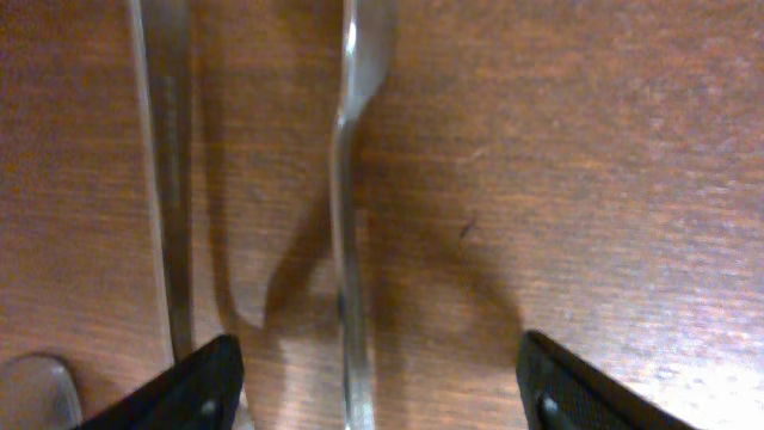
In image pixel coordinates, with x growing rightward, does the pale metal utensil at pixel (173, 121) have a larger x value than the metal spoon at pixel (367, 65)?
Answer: no
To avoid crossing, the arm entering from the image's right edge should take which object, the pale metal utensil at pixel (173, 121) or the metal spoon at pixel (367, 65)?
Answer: the metal spoon
